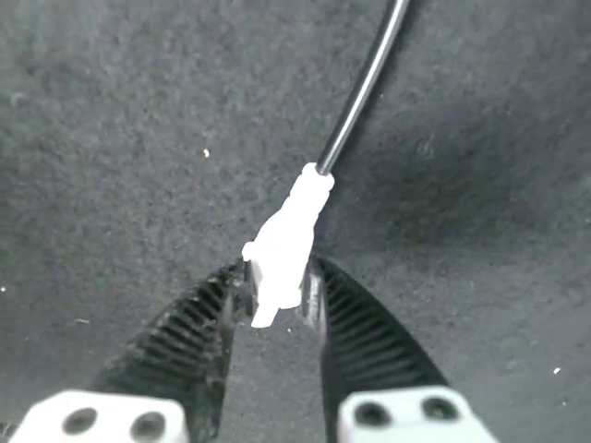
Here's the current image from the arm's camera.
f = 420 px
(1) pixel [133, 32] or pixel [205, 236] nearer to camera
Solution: pixel [133, 32]
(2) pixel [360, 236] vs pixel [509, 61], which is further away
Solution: pixel [360, 236]
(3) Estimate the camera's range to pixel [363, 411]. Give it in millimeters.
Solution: 76 mm
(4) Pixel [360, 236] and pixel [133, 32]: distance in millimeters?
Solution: 80 mm
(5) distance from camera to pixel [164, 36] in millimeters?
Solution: 95 mm
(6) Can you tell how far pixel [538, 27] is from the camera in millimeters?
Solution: 90 mm
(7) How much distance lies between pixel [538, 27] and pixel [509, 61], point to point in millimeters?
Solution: 9 mm
